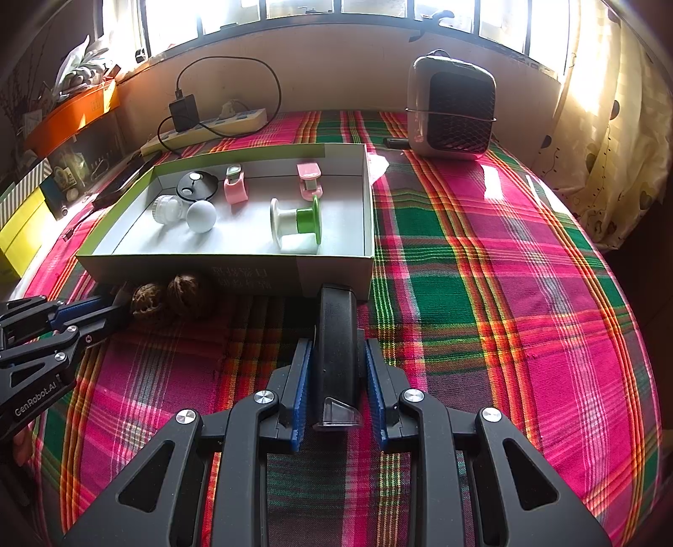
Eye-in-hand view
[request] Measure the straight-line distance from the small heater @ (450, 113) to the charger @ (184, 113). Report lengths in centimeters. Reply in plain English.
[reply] From the small heater @ (450, 113) to the charger @ (184, 113) it is 43.5cm.
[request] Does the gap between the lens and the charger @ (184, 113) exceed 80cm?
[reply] no
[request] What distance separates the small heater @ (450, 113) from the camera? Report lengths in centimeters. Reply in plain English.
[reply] From the viewpoint of this photo, the small heater @ (450, 113) is 22.4cm away.
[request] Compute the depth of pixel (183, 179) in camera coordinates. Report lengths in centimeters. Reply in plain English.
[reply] Pixel (183, 179) appears at a camera distance of 20.9cm.
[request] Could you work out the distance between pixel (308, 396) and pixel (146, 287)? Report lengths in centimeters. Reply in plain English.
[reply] In the real scene, pixel (308, 396) and pixel (146, 287) are separated by 11.2cm, point to point.
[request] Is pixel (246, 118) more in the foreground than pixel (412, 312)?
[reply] no
